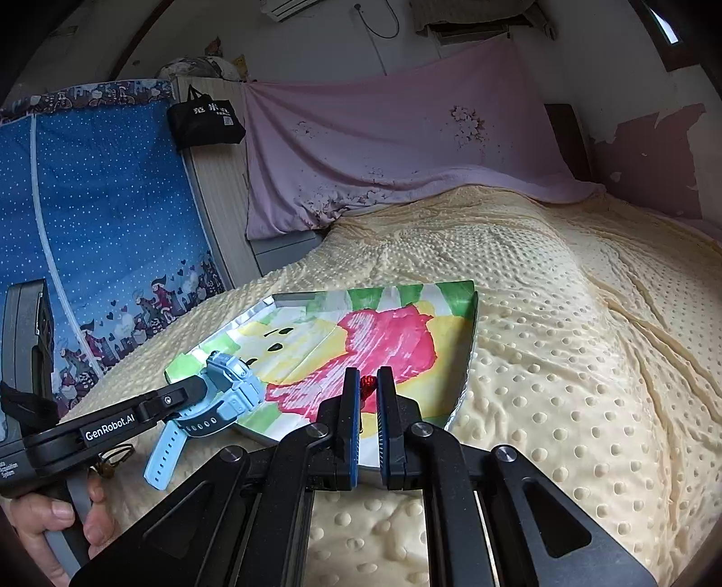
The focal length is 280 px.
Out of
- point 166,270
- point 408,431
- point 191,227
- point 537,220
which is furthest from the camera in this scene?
point 191,227

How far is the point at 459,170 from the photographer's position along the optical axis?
98.1 cm

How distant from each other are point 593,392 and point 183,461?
35.4 centimetres

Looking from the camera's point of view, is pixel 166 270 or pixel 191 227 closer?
pixel 166 270

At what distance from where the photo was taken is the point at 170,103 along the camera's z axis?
0.867 meters

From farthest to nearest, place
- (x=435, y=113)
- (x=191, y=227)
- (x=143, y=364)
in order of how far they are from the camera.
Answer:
(x=435, y=113) → (x=191, y=227) → (x=143, y=364)

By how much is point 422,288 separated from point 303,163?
4.373 ft

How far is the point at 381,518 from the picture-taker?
0.434 ft

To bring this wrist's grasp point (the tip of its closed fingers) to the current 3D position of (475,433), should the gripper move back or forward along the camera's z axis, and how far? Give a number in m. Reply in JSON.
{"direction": "forward", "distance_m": 0.038}

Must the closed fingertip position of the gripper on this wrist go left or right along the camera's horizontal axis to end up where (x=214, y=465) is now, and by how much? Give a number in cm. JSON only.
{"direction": "left", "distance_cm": 4.1}

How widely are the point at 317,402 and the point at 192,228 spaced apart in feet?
3.815

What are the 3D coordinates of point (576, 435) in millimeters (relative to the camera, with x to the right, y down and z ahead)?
(144, 89, 130)

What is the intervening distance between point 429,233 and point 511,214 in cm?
25.9

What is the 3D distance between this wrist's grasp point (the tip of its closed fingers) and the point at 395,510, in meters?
0.091

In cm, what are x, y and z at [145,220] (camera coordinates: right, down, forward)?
(-86.9, -33.9, 82.1)

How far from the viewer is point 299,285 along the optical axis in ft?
1.926

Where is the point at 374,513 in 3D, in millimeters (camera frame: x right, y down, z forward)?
(7, 130, 137)

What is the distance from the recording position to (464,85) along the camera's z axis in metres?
1.060

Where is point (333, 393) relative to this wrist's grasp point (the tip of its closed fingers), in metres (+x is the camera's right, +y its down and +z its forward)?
(-0.029, 0.048, 0.124)

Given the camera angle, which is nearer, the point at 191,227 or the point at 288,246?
the point at 191,227

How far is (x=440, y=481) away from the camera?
0.176ft

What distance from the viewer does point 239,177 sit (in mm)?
1372

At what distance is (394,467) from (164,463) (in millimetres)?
163

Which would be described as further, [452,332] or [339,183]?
[339,183]

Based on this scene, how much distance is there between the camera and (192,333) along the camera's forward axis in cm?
47.2

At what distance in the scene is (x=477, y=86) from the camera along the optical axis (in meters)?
1.036

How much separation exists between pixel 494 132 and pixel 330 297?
130.9 cm
